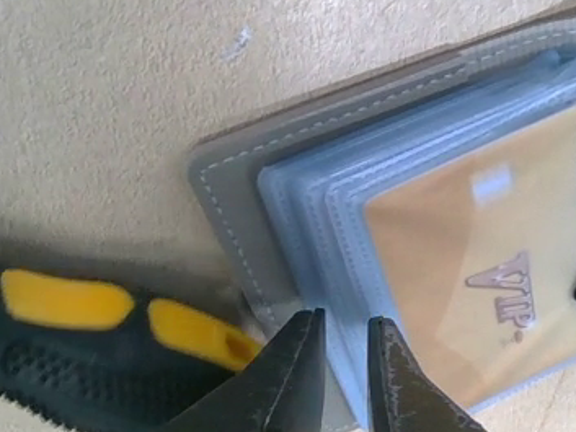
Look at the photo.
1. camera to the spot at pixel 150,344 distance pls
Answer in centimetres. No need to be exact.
14 centimeters
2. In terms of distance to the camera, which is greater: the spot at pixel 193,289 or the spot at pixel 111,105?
the spot at pixel 193,289
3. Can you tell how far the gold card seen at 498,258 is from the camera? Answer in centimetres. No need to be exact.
15 centimeters
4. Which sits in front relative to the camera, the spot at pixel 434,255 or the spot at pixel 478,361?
the spot at pixel 434,255
